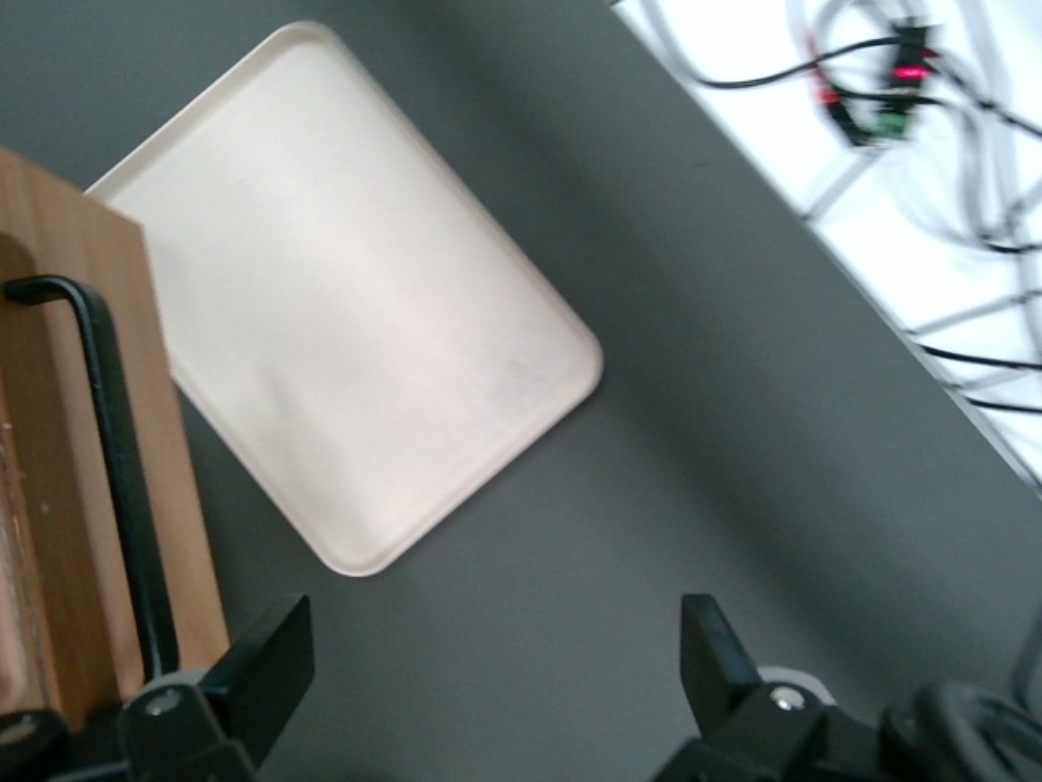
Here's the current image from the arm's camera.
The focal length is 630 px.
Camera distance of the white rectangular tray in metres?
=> 0.508 metres
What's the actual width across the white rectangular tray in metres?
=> 0.279 metres
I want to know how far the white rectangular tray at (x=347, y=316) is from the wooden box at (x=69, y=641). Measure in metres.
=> 0.327 metres
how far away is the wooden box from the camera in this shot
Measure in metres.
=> 0.217 metres
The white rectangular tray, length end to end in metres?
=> 0.397 metres
